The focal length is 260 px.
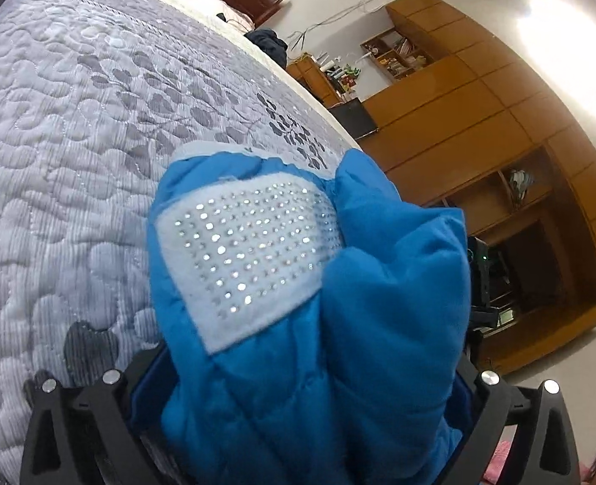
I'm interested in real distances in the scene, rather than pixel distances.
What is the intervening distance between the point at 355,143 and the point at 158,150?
93.2cm

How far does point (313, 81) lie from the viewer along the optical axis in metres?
2.410

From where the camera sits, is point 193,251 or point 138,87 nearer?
point 193,251

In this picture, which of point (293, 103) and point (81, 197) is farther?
point (293, 103)

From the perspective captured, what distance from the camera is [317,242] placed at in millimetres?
75

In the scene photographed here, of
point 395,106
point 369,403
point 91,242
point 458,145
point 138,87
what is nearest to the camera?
point 369,403

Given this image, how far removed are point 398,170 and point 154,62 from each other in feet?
6.303

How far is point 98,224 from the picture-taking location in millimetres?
95

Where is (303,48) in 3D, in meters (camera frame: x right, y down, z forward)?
(0.054, -2.310, 2.470)

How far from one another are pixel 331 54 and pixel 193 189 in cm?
350.3

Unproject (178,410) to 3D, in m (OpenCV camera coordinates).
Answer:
(-0.038, 0.053, 0.064)

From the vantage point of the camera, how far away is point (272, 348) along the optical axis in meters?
0.057

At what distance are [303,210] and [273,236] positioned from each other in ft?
0.049

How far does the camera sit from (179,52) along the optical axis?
0.216 meters

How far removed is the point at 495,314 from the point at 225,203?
0.264 m

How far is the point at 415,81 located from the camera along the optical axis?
5.835 ft

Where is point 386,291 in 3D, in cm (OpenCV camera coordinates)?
(2.0, 1.1, 5.6)

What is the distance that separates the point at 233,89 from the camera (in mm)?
284

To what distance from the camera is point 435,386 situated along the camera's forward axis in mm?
50

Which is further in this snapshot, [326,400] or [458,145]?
[458,145]

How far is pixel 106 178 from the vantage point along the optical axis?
0.351ft

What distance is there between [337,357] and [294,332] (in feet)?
0.043

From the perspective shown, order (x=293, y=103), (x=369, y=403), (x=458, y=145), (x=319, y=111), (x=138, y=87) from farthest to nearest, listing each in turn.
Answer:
(x=458, y=145) > (x=319, y=111) > (x=293, y=103) > (x=138, y=87) > (x=369, y=403)
